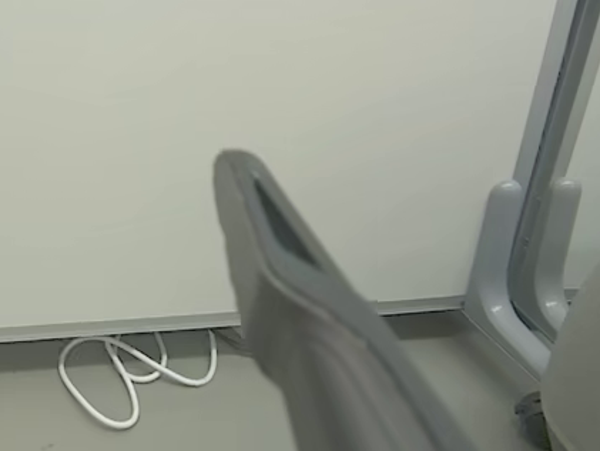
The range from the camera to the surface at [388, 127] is 844 mm.
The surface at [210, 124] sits 760 mm from the camera.
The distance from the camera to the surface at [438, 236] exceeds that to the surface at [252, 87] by 192 mm.
